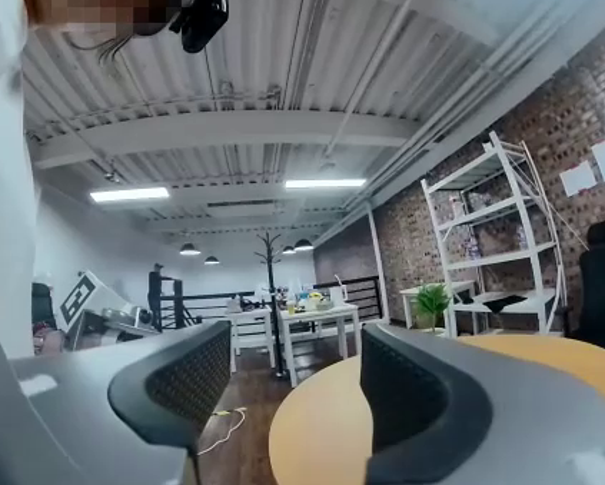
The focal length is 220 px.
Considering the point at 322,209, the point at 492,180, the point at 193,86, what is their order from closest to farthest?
1. the point at 193,86
2. the point at 492,180
3. the point at 322,209

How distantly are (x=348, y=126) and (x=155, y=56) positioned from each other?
2.20m

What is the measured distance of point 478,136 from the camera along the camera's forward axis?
2.01 meters

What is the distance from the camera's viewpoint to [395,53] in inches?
61.65

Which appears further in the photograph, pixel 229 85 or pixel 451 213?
pixel 451 213

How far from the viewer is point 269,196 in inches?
160.96

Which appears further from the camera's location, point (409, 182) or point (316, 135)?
point (409, 182)

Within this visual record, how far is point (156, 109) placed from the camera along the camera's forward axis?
186.3 cm

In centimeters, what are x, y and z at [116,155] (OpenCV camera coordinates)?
(-278.4, -123.5, 242.5)

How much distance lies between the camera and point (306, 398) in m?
0.64

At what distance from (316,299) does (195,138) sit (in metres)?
2.29

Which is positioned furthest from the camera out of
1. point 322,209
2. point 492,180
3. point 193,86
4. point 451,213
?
point 322,209

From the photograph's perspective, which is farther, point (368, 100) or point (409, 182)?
point (409, 182)

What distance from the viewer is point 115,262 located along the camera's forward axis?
3.90 metres

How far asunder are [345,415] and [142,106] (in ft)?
9.73

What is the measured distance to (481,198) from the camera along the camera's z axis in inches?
84.98

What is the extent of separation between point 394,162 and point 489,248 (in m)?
1.86

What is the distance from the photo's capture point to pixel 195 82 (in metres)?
1.67

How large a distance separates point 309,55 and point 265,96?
0.68 meters

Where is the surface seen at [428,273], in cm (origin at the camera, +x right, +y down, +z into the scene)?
(201.2, 53.6, 320.7)

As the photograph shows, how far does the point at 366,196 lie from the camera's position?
14.999ft

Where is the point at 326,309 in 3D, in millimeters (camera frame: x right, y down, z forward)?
(278, 771, 2437)

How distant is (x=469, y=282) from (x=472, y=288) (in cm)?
8.8
